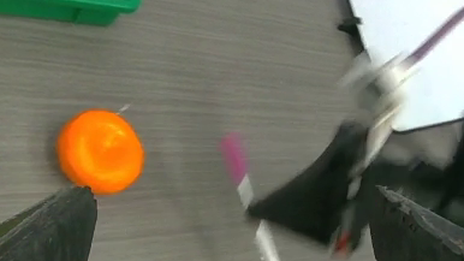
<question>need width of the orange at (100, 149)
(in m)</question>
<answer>0.082 metres</answer>
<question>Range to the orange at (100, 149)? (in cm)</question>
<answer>44.3 centimetres</answer>
